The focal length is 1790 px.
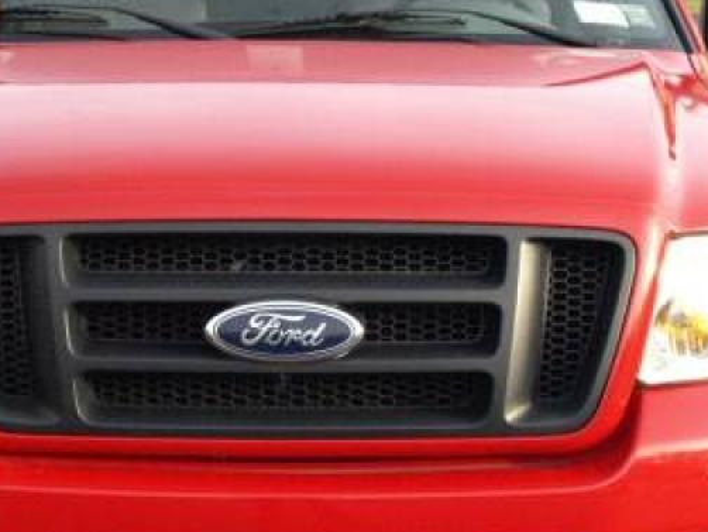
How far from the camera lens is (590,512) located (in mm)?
2708

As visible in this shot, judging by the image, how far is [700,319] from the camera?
2.87 m

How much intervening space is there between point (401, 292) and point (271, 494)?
0.37m

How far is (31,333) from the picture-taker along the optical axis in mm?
2751

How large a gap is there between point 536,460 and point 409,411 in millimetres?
209

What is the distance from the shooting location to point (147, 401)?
2777 mm

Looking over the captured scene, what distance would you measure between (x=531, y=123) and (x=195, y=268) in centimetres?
69

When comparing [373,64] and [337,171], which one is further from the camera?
[373,64]

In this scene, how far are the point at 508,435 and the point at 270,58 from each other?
1.13 meters

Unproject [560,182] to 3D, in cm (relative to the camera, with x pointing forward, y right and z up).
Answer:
(284, 33, 13)

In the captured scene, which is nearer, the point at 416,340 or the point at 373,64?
the point at 416,340

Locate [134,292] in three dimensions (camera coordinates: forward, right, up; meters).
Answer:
(2.72, -0.33, -0.04)

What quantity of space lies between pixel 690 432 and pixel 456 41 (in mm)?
1330

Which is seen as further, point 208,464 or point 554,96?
point 554,96

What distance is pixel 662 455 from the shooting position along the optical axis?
9.02 feet

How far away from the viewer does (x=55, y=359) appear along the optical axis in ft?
8.96

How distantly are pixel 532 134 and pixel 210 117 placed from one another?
0.54 m

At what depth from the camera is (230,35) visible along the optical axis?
3843 mm

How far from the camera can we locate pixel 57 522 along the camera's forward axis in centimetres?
266

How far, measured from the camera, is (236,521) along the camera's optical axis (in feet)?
8.77

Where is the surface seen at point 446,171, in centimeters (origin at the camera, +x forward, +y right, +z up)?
(285, 15, 15)
